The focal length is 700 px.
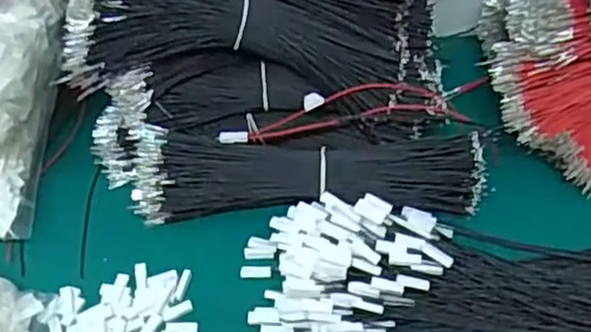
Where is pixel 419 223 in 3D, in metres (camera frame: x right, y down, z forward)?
(0.081, 0.038, 0.456)

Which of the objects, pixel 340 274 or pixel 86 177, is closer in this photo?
pixel 340 274

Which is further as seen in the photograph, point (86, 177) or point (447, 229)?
point (86, 177)

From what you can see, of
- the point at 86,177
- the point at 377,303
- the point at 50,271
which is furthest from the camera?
the point at 86,177

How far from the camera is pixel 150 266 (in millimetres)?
464

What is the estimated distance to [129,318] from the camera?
43.8cm

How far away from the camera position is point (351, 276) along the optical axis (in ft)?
1.395

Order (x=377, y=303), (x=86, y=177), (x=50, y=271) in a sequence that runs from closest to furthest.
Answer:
(x=377, y=303) → (x=50, y=271) → (x=86, y=177)

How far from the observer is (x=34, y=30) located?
489 millimetres

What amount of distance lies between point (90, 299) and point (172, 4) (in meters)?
0.204

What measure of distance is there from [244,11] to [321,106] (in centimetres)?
8.4

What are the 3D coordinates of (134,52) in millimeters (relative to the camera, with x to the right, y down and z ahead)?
(-110, -78, 477)

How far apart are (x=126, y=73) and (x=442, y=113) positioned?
0.726ft

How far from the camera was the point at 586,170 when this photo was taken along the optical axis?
469 millimetres

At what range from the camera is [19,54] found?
47.2 centimetres

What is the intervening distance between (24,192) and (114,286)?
0.100 metres

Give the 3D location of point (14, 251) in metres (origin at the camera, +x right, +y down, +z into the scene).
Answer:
(-0.195, 0.059, 0.483)

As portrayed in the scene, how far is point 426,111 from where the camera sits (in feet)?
1.594

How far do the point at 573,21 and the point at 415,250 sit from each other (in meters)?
0.181

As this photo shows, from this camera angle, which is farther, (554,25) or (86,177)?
(86,177)

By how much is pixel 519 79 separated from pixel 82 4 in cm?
29.7

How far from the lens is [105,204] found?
1.662ft

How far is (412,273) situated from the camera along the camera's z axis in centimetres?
42.8
